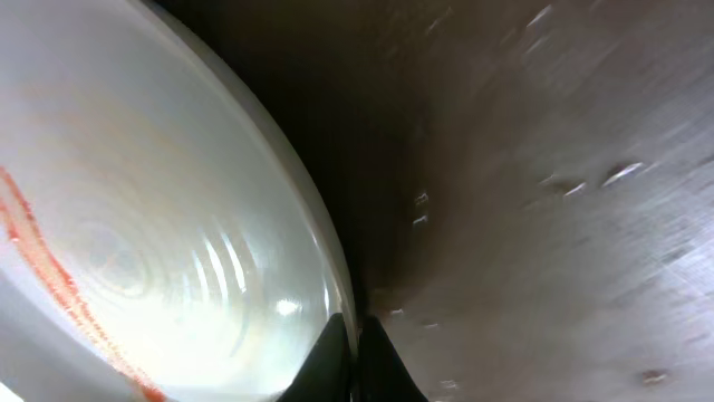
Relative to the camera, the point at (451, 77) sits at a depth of 0.072 meters.
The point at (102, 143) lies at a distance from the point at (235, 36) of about 0.058 meters.
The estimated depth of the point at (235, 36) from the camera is 0.082 meters.
